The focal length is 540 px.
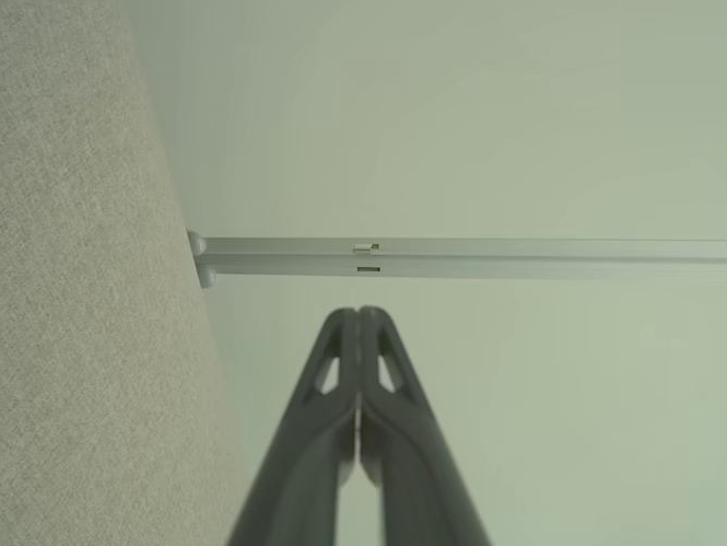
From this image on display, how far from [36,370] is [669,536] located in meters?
1.282

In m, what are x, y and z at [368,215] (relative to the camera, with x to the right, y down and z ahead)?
(0.007, -0.079, 0.747)

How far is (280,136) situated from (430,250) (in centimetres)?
25.0

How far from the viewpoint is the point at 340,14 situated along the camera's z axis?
0.609 metres

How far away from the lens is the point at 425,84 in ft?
2.129

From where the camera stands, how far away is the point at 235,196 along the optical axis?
2.432 feet

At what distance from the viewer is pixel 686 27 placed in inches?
23.69

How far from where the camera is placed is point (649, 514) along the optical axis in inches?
42.20

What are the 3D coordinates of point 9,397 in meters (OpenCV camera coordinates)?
(-0.153, 0.054, 0.221)

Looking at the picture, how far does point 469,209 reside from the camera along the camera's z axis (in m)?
0.735

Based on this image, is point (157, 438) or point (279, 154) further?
point (279, 154)

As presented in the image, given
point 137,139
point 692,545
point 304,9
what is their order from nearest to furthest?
point 137,139 < point 304,9 < point 692,545

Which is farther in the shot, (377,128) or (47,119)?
(377,128)

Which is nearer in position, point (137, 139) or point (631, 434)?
point (137, 139)

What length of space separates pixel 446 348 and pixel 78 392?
0.662 meters

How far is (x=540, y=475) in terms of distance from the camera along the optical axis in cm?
101.8

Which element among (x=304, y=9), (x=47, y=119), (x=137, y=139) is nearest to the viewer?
(x=47, y=119)

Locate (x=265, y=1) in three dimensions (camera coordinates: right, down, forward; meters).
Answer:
(-0.109, -0.300, 0.598)

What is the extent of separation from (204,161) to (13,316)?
0.519 metres

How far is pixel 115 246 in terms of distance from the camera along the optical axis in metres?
0.309

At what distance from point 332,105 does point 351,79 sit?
38 millimetres

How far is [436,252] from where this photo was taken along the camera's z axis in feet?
2.437

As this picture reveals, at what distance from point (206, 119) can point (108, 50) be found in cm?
37.4
